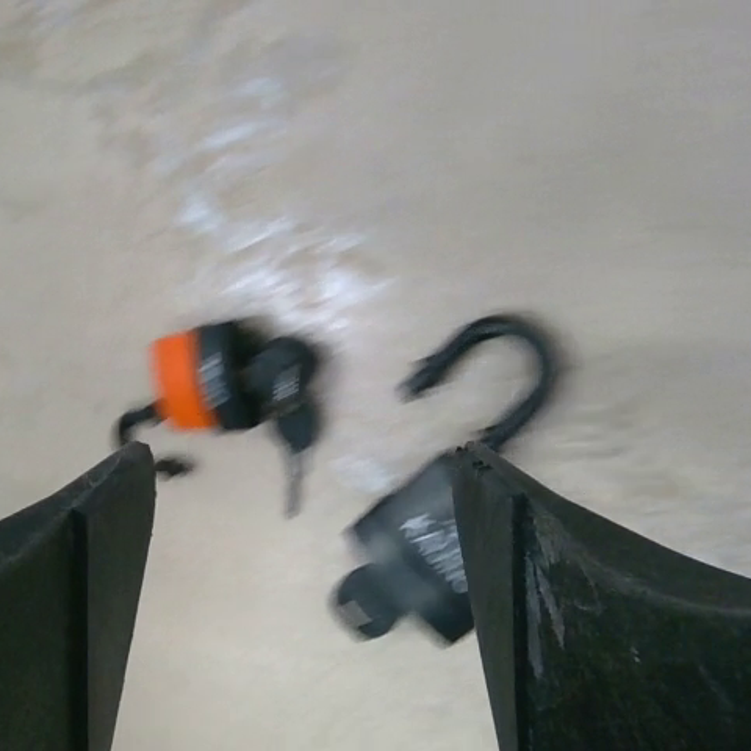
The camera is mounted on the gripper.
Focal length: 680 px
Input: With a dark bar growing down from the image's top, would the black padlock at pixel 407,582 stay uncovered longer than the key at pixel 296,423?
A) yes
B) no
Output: A
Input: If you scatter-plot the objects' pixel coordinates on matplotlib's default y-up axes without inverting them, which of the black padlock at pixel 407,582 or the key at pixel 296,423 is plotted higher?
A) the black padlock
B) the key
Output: A
